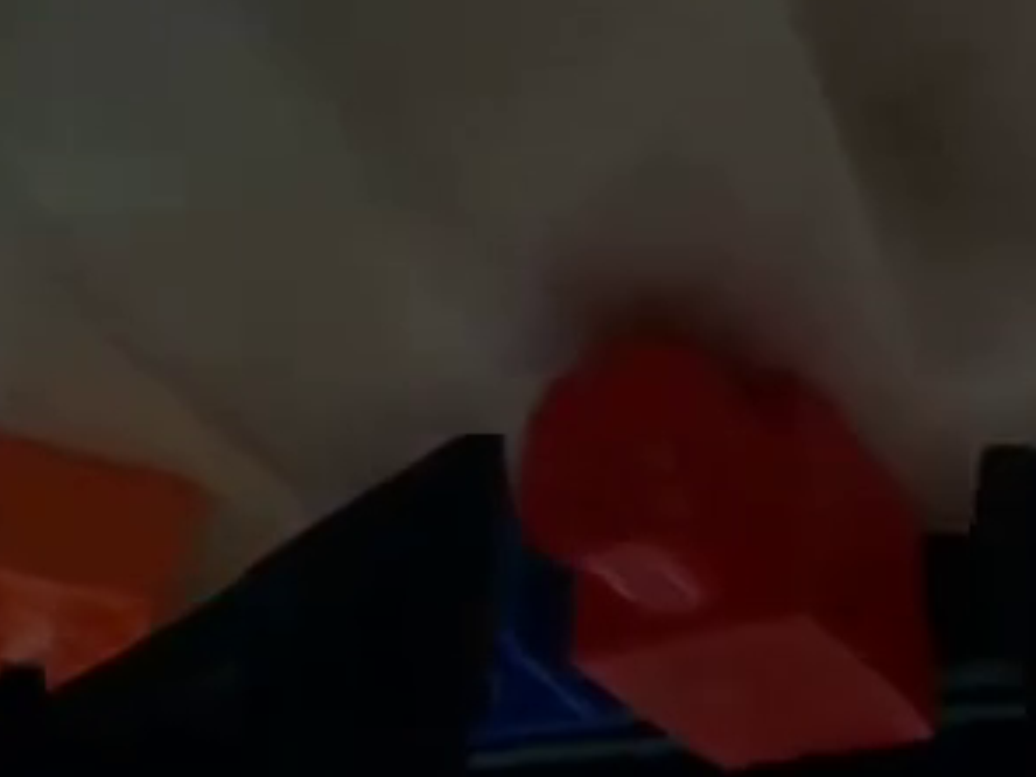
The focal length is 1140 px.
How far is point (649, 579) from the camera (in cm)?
11.6
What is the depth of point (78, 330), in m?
0.14
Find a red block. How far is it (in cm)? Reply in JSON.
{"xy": [708, 495], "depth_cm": 11.7}
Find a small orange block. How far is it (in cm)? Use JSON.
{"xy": [47, 547], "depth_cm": 15.3}
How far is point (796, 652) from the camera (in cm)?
12.1
